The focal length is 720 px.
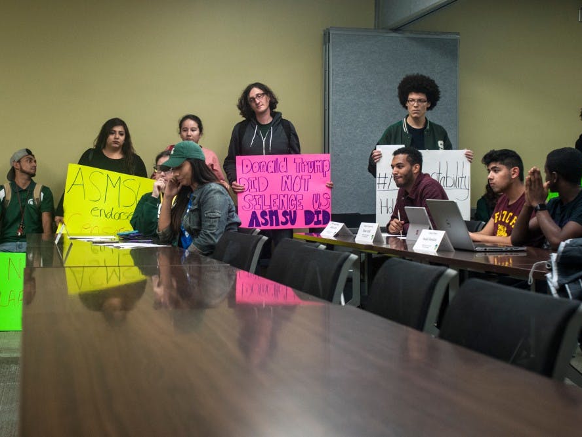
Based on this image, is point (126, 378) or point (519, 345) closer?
point (126, 378)

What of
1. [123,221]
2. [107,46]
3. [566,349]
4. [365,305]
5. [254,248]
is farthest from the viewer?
[107,46]

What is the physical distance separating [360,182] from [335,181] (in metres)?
0.26

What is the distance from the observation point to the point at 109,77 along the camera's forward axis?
689 centimetres

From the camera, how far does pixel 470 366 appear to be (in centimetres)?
110

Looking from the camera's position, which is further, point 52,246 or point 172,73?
point 172,73

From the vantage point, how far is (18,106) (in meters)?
6.69

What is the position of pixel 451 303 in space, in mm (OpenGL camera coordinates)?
(347, -184, -1551)

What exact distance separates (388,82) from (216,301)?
5.84 m

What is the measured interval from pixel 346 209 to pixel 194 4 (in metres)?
2.54

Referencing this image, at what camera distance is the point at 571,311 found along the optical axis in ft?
4.01

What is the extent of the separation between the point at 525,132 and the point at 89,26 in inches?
185

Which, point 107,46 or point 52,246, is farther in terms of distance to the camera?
point 107,46

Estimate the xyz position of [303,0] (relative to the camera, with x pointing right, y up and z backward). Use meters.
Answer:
(0.13, 2.20, -7.26)

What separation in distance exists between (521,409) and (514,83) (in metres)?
7.49

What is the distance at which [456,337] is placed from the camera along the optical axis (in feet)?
4.91

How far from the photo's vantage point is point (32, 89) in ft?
22.0

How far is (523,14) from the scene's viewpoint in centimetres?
784

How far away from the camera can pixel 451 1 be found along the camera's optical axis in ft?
20.6

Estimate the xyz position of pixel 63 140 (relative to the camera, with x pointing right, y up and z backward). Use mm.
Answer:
(-2149, 737, -6781)

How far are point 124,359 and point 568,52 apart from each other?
7.88 m

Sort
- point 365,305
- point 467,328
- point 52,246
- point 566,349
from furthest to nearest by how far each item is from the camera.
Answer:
point 52,246 > point 365,305 > point 467,328 > point 566,349

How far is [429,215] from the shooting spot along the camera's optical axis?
4.51m
